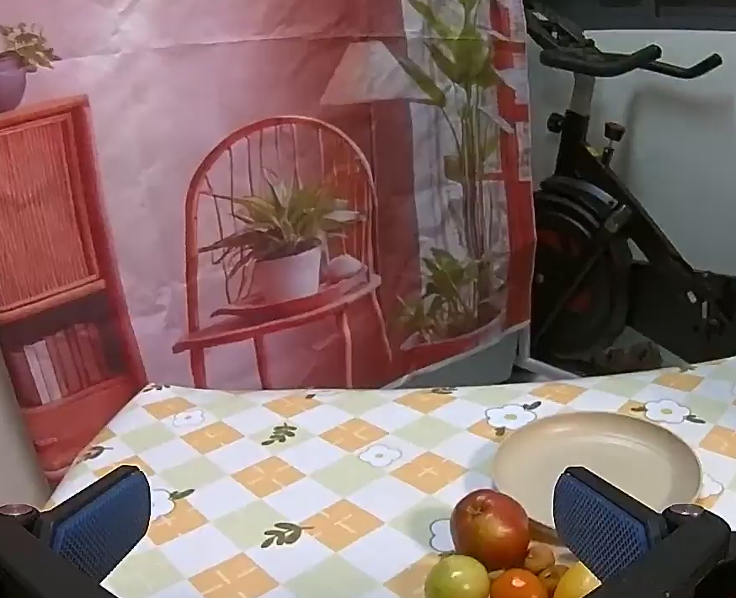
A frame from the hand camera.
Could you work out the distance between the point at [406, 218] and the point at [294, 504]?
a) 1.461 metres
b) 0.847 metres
b)
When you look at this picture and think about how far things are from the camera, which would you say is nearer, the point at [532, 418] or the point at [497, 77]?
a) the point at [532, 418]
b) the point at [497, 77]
a)
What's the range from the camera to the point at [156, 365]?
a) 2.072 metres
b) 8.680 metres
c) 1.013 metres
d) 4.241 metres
c)
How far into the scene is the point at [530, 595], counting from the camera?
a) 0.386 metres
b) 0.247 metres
a)
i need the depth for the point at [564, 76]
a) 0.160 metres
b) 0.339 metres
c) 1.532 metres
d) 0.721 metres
c)
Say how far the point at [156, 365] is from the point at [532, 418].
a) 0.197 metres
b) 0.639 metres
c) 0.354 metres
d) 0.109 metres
b)
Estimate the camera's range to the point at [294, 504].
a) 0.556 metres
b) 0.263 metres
a)
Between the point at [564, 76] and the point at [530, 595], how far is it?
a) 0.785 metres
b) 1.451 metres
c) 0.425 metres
b)
